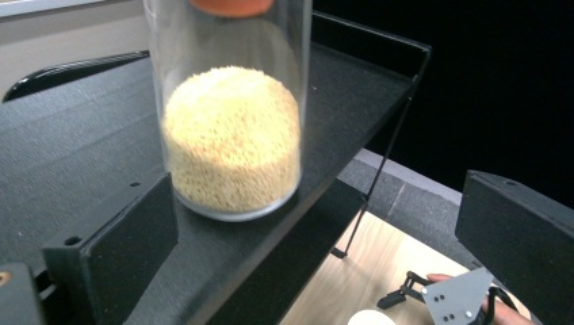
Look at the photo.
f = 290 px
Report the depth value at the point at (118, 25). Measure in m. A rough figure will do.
roughly 1.44 m

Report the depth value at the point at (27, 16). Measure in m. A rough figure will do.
roughly 1.17 m

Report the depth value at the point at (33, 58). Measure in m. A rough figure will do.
roughly 1.23 m

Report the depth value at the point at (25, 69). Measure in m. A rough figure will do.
roughly 1.23 m

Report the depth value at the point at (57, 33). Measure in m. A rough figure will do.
roughly 1.27 m

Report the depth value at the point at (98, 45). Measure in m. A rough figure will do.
roughly 1.41 m

